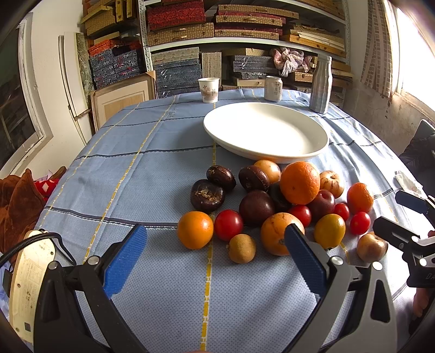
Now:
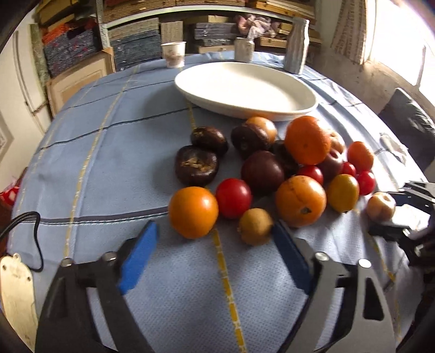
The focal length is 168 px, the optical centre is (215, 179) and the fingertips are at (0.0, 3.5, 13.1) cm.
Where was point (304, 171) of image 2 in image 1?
[293, 209]
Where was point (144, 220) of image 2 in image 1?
[160, 230]
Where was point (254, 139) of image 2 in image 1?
[255, 180]
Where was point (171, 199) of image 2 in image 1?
[180, 218]
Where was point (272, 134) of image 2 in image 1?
[274, 176]
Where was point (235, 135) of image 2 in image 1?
[241, 175]
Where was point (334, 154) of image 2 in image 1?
[327, 195]
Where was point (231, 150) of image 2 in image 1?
[239, 187]
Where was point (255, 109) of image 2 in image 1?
[264, 153]
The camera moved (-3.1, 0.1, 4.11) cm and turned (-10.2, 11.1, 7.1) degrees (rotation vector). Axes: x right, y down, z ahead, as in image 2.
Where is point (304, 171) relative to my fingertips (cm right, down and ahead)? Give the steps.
Match in image 1: (293, 209)
Lens distortion: significant, but it mostly cancels in the depth
Without the rotation = (293, 209) rotated by (10.2, -11.1, -7.1) degrees = (257, 171)
Parallax in x = 257 - 304 = -47 px
Pixels from centre = 257 - 215 = 42 px
Depth = (focal length * move right - pixels from centre * move ahead) / parallax = (168 * (-3.1) - 42 * 4.11) / (-47) = (-520.8 - 172.62) / (-47) = -693.42 / (-47) = 14.8 cm
Right of the camera: about 8.8 cm
Down from the camera: about -0.8 cm
From the fingertips = (right, down, depth) - fingertips = (8.8, -0.8, 14.8) - (0.0, 3.5, 13.1) = (8.8, -4.3, 1.7) cm
Is that point where the fingertips would close? no
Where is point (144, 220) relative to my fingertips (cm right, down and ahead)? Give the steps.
Match in image 1: (160, 230)
Lens distortion: too large to triangulate
Estimated depth: about 13.7 cm
Right of the camera: about -6.3 cm
Down from the camera: about 3.7 cm
From the fingertips = (right, down, depth) - fingertips = (-6.3, 3.7, 13.7) - (0.0, 3.5, 13.1) = (-6.3, 0.2, 0.6) cm
Is that point where the fingertips would close? no
